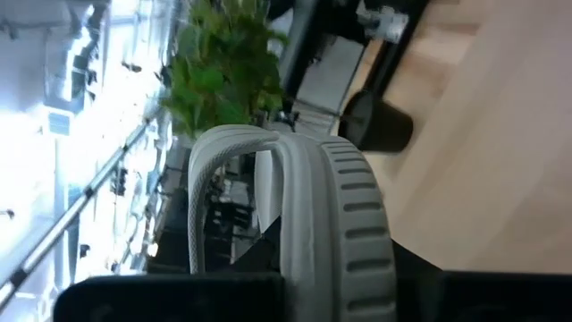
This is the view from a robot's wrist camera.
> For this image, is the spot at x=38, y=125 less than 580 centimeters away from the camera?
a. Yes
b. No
a
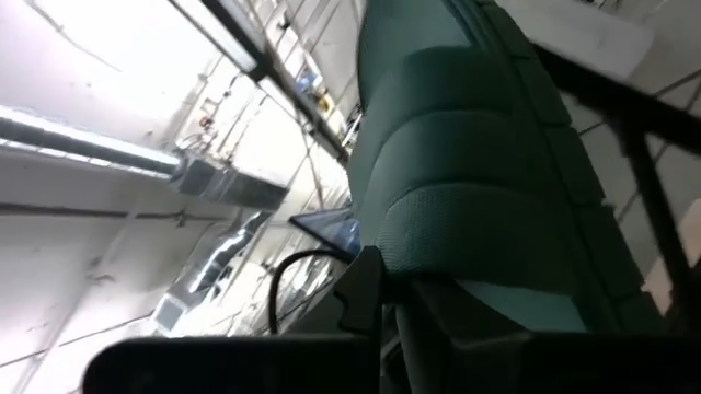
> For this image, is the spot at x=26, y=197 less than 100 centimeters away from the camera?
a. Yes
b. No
b
